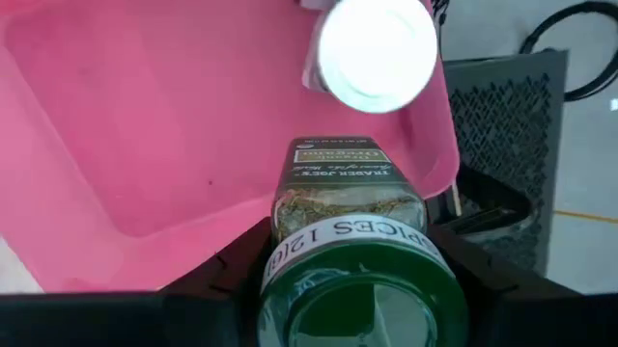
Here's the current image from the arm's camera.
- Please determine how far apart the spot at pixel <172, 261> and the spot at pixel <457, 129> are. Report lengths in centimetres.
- 50.3 centimeters
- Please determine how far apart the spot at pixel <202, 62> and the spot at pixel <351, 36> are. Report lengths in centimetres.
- 13.6 centimeters
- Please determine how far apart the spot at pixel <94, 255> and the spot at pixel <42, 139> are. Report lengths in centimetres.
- 8.6 centimeters
